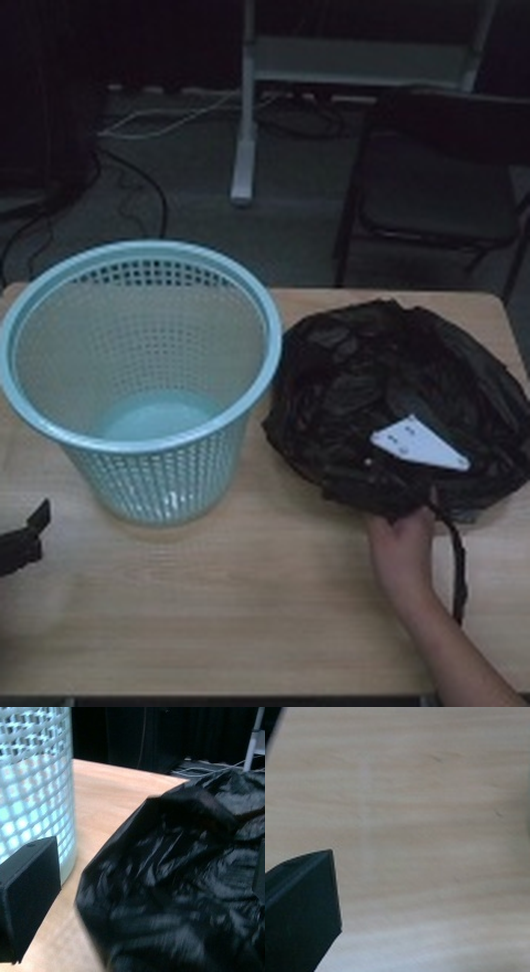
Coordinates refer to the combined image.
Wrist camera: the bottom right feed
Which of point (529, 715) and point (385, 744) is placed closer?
point (385, 744)

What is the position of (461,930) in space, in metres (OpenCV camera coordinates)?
(0.033, 0.048, 0.175)

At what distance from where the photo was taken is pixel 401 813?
0.250m

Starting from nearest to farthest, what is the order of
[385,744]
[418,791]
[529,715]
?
[418,791] < [385,744] < [529,715]

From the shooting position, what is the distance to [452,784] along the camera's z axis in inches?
10.76

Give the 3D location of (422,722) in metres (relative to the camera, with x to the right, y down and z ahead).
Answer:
(0.026, -0.121, 0.359)

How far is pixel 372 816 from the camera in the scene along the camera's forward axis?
0.250 metres

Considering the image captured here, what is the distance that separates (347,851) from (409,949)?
0.081 meters

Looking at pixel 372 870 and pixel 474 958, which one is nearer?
pixel 474 958

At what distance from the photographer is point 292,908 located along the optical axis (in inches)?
2.99

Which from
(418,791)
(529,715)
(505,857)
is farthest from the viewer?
(529,715)

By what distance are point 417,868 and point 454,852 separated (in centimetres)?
2.7

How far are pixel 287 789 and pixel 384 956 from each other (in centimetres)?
16.2

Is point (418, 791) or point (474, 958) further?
point (418, 791)

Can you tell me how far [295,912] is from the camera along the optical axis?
0.077m

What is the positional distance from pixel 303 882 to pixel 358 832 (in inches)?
6.25

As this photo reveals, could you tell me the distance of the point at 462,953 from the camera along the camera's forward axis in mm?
165

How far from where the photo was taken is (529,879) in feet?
0.640

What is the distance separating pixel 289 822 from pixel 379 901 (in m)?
0.094

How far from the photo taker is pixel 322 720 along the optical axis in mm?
368

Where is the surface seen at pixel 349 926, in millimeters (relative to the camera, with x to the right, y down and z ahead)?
(-24, 45, 185)

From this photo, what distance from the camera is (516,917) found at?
0.580 ft

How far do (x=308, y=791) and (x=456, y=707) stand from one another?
0.203 m
